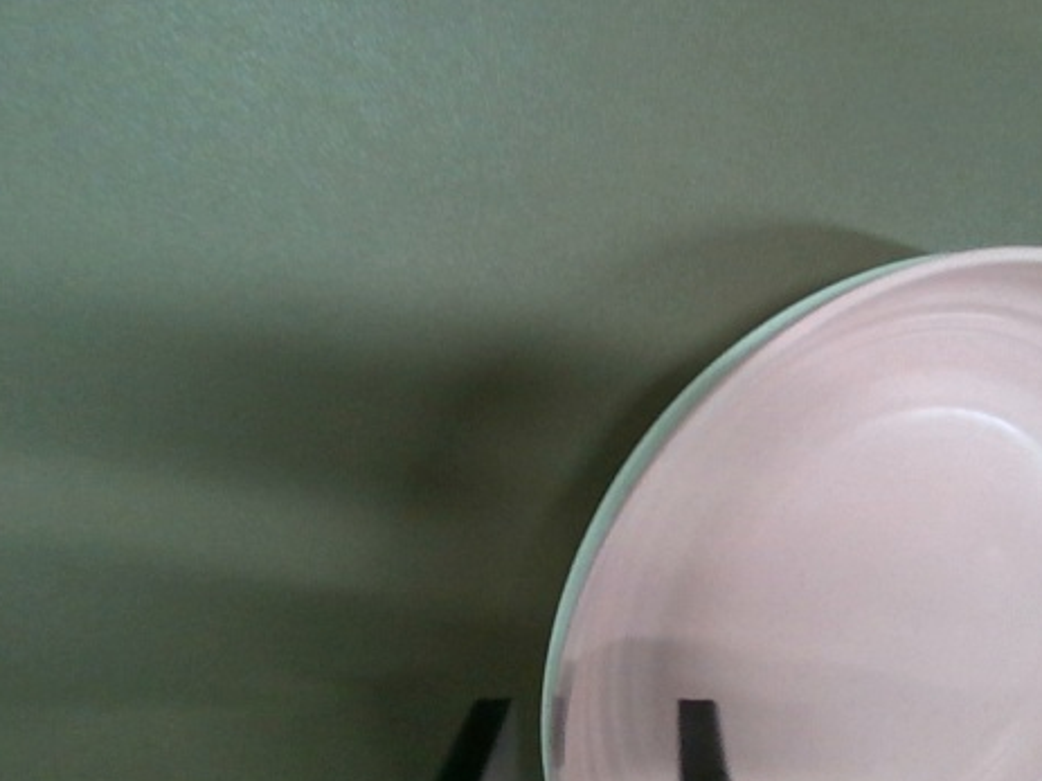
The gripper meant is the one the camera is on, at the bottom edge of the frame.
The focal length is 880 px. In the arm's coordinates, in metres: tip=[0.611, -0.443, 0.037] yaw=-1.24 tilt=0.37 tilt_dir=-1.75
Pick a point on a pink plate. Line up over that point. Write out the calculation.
Pink plate: at (948, 530)
Spot straight below the gripper: (565, 688)
Gap right in the picture ≈ 0.103 m
Gap up in the picture ≈ 0.016 m
Picture right, in the arm's axes = (cos(yaw), sin(yaw)) = (cos(-1.24), sin(-1.24)) = (0.325, -0.946)
Picture up, in the arm's axes = (-sin(yaw), cos(yaw)) = (0.946, 0.325)
Move = gap right × picture right + gap up × picture up = 0.103 × (0.325, -0.946) + 0.016 × (0.946, 0.325) = (0.049, -0.092) m
Goal = tip + move = (0.611, -0.443) + (0.049, -0.092) = (0.660, -0.535) m
Length of the move = √(0.049² + (-0.092)²) = 0.104 m
Lined up before the move (within 0.02 m)? 0.104 ≥ 0.02, so no
